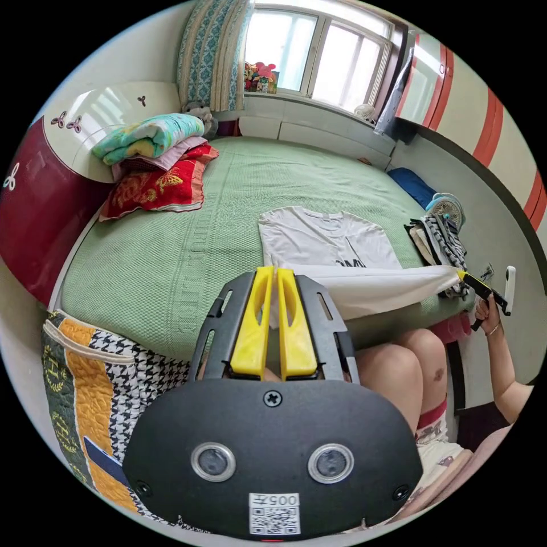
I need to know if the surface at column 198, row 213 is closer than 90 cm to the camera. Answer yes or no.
Yes.
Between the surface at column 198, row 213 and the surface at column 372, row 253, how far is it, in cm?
Just about 56 cm.
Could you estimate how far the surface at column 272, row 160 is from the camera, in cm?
About 76 cm from the camera.
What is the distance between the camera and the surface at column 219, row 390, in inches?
Roughly 2 in.
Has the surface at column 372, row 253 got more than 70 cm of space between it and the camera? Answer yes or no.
No.
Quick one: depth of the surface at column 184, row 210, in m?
0.44 m from the camera.
